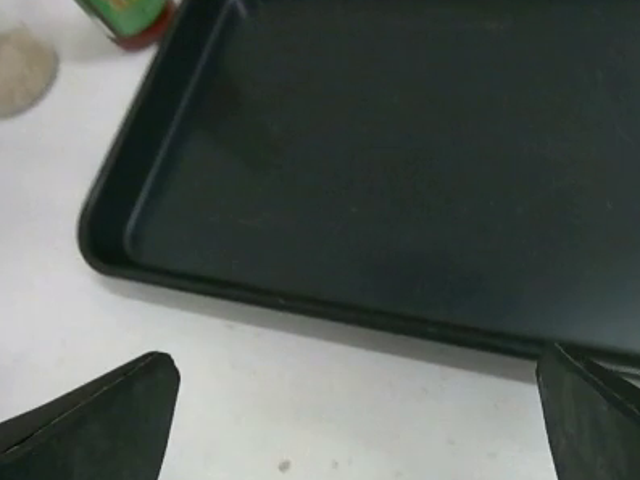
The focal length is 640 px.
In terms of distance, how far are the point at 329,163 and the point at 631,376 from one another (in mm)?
190

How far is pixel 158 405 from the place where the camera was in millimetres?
139

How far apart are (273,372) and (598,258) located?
0.161 meters

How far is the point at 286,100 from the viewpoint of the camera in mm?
384

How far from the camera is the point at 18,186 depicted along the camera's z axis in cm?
43.9

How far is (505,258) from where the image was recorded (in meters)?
0.289

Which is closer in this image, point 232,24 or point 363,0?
point 363,0

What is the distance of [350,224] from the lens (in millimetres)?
329

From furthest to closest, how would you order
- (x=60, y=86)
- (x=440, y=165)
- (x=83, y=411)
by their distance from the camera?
(x=60, y=86)
(x=440, y=165)
(x=83, y=411)

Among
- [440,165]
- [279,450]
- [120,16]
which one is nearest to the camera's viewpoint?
[279,450]

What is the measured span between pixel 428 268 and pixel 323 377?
72 mm

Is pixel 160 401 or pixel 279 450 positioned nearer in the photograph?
pixel 160 401

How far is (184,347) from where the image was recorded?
334 millimetres

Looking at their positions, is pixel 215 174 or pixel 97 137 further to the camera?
pixel 97 137

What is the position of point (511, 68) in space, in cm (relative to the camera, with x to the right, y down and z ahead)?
(10.2, -9.1, 33.4)

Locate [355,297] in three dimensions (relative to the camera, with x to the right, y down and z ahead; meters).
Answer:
(0.018, 0.028, 0.309)

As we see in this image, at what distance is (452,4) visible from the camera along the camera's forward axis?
369mm

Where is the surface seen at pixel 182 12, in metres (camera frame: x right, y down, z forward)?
(-0.085, -0.143, 0.417)

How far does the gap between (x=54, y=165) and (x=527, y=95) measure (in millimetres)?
303

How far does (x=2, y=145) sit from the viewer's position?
1.524ft

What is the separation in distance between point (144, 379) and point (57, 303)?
27.5 cm

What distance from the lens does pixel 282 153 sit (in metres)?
0.366

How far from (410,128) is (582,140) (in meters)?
0.089
